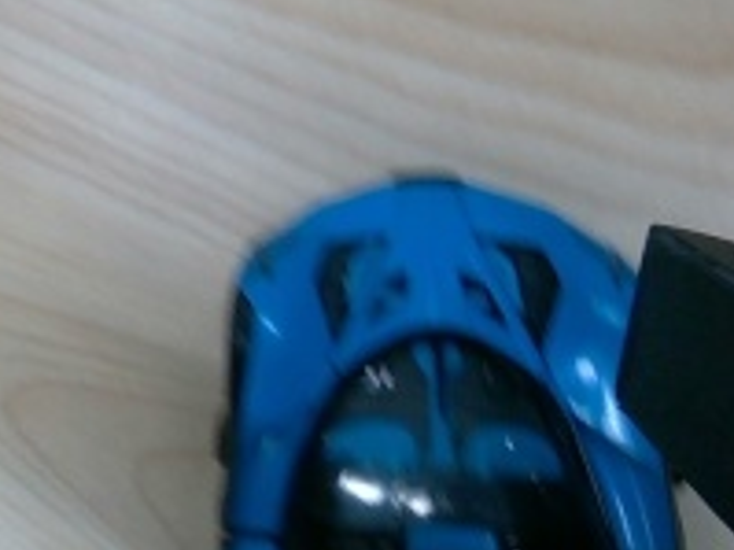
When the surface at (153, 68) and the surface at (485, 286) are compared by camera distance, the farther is the surface at (153, 68).
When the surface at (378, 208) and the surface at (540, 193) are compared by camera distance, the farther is the surface at (540, 193).
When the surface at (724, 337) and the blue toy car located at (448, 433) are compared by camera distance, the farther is the blue toy car located at (448, 433).
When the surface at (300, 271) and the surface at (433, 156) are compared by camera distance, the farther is the surface at (433, 156).
